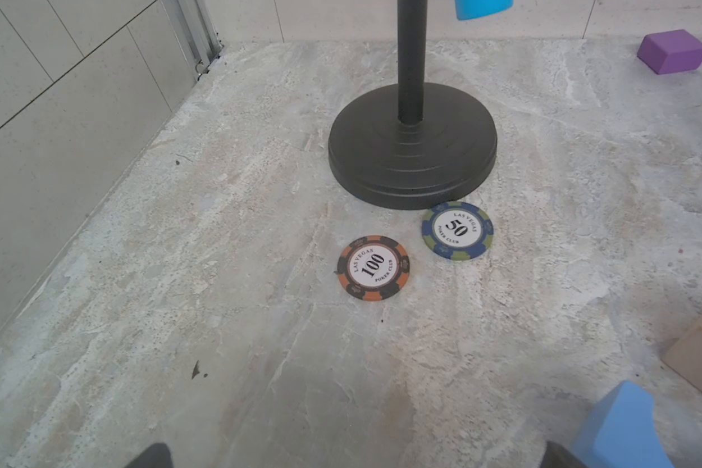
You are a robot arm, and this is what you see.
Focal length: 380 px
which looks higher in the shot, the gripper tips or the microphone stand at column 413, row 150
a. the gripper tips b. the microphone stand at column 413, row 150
b
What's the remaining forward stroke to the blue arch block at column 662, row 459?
0.5 inches
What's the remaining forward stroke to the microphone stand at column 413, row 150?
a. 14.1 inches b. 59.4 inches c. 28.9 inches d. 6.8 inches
d
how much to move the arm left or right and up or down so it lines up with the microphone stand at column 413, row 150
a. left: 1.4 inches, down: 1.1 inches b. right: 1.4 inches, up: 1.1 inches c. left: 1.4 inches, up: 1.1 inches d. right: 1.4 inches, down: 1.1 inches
b
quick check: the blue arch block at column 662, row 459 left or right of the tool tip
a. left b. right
b
